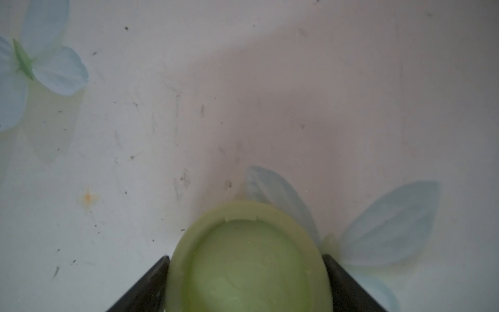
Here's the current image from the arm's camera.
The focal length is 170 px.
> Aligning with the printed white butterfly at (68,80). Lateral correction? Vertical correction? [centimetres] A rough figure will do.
left 13 cm, up 8 cm
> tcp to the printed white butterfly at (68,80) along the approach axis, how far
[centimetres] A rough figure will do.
7 cm
